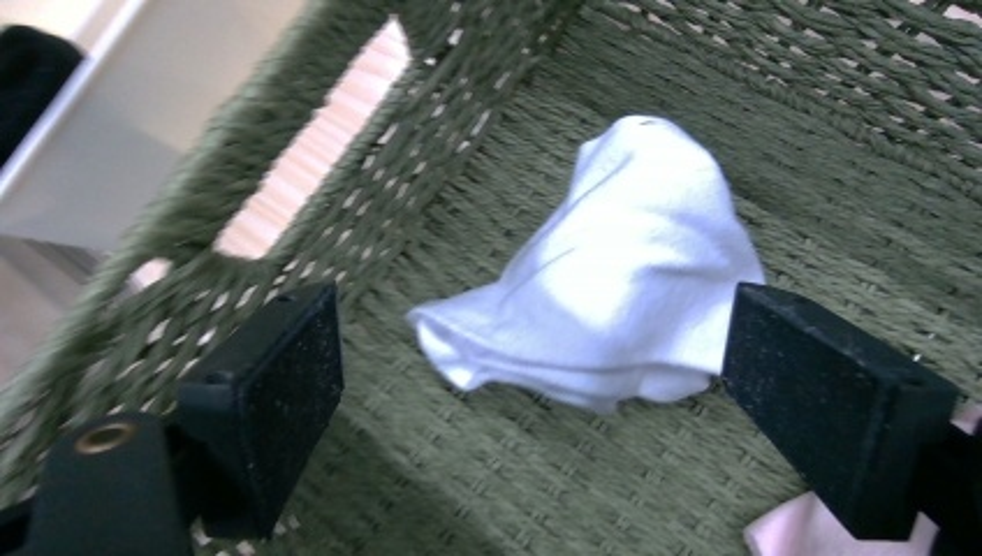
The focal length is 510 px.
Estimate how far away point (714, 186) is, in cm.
14.1
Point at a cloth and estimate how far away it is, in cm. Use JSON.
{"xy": [594, 330], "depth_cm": 14.1}
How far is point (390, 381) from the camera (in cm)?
20.9
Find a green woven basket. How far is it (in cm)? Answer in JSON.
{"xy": [823, 89], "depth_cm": 18.9}
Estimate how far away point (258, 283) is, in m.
0.15
